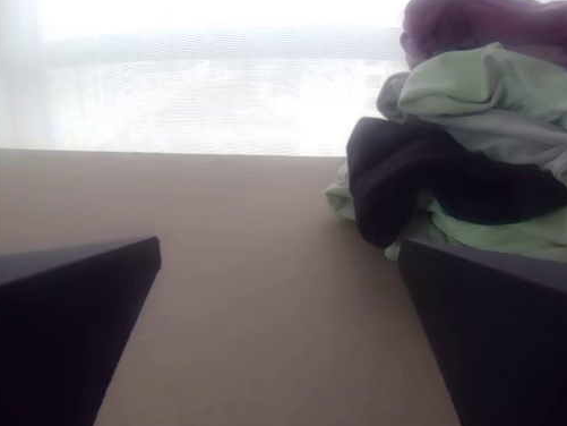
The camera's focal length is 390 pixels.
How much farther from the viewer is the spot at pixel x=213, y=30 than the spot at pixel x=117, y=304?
Roughly 51.9 centimeters.
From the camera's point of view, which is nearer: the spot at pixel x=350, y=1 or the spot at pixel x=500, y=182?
Going with the spot at pixel x=500, y=182.
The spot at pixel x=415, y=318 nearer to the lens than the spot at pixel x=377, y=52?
Yes
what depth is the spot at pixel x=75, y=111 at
The spot at pixel x=75, y=111 sits about 69.5 centimeters away.
